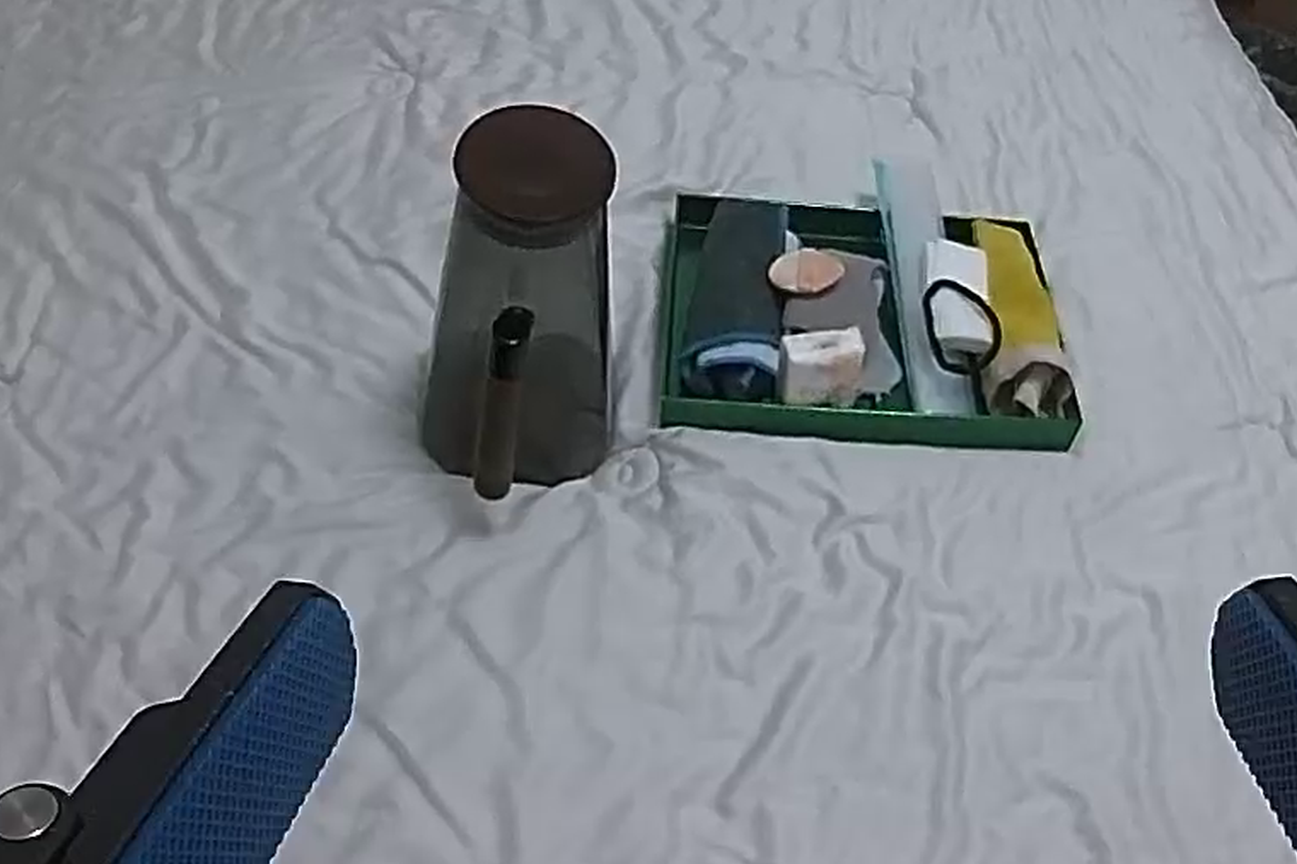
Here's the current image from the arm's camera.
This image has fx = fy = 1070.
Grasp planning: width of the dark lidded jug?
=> 4.1 inches
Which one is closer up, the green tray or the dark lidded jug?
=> The dark lidded jug
